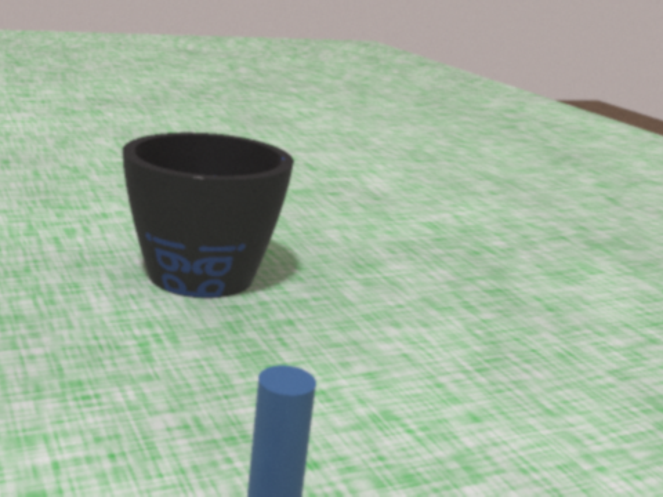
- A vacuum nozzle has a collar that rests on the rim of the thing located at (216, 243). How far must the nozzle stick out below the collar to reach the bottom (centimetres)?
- 4.6cm.
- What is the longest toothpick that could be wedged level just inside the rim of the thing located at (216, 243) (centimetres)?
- 5.8cm.
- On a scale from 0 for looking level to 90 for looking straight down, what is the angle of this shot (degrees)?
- 21°.
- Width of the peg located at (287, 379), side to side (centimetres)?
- 0.9cm.
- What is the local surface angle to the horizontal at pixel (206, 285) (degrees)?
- 72°.
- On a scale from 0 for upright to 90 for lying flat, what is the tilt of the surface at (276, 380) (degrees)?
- 90°.
